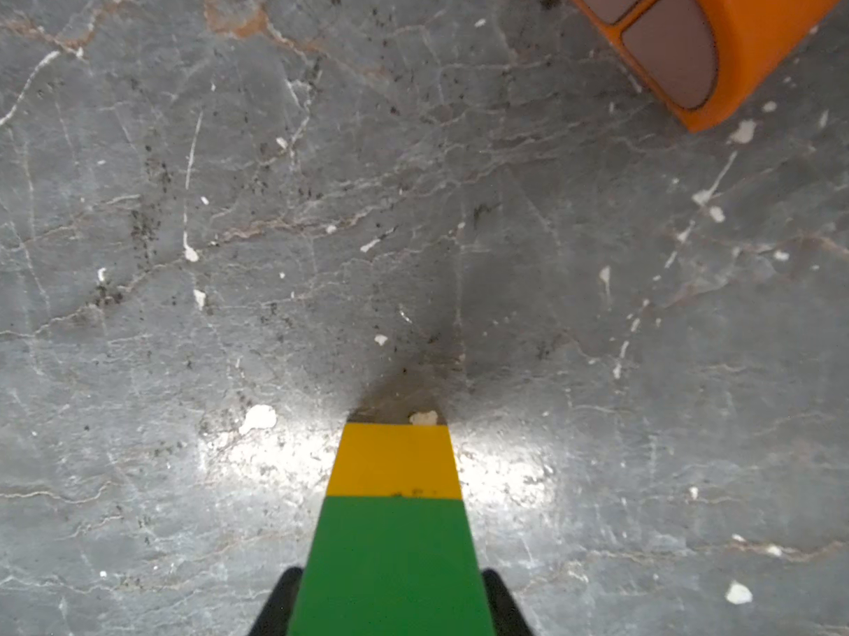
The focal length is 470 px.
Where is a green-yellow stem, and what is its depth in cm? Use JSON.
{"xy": [396, 485], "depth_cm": 11.1}
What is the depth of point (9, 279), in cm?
14.3
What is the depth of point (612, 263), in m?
0.13
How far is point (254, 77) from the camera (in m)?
0.13
